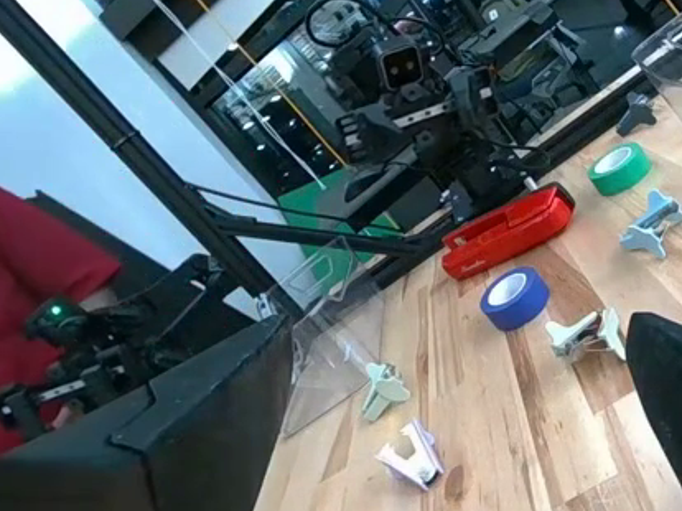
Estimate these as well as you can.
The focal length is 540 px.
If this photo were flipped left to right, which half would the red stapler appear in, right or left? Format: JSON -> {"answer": "left"}
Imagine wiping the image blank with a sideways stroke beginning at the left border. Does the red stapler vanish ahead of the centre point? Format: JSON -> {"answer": "no"}
